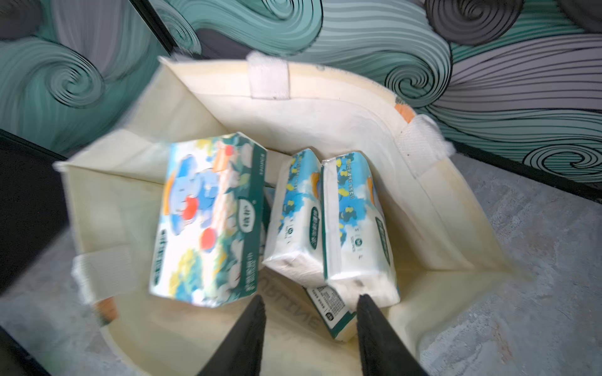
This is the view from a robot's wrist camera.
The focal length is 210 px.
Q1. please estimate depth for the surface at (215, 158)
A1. Around 0.193 m

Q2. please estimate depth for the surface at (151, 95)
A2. Around 0.201 m

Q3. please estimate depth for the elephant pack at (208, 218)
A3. Around 0.183 m

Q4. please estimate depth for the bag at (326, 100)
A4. Around 0.207 m

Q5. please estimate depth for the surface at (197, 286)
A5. Around 0.175 m

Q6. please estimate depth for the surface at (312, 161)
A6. Around 0.260 m

